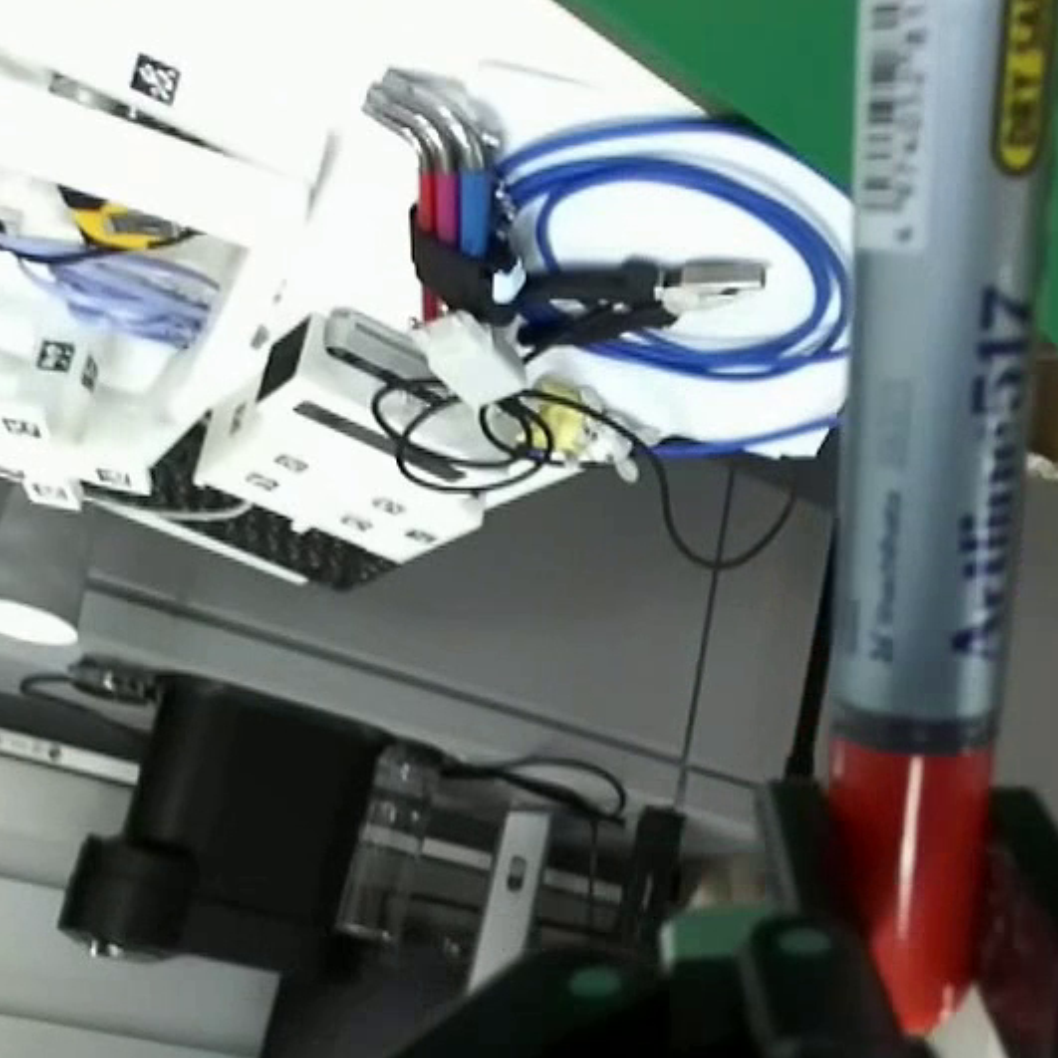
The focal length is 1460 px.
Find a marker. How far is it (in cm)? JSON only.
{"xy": [951, 174], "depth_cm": 12.7}
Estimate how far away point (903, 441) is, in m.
0.14
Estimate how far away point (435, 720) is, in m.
1.74
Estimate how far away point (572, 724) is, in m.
1.81
